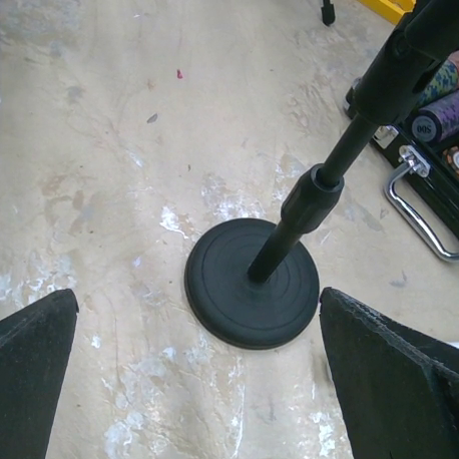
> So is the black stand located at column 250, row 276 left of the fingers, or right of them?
Right
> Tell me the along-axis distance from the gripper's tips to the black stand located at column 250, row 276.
Approximately 13.4 cm
